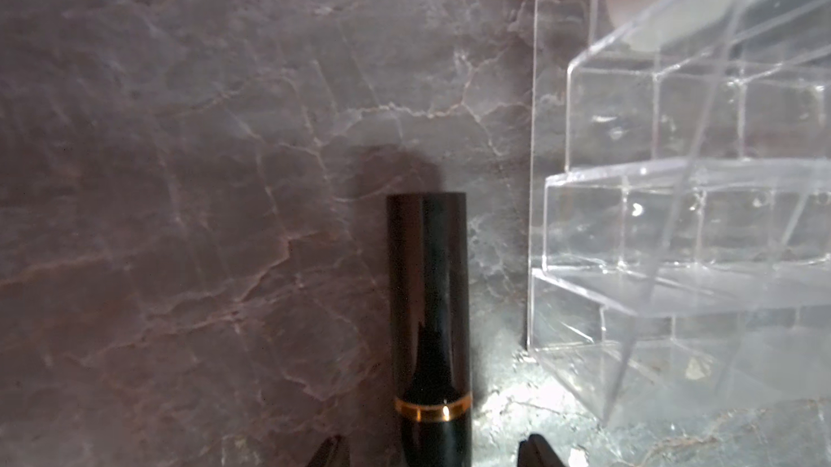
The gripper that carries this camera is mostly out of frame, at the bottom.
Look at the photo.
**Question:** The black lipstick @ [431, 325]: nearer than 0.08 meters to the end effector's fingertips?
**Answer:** Yes

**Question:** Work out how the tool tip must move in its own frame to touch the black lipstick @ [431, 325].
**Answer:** Left: 0.001 meters; up: 0.032 meters; forward: 0.008 meters

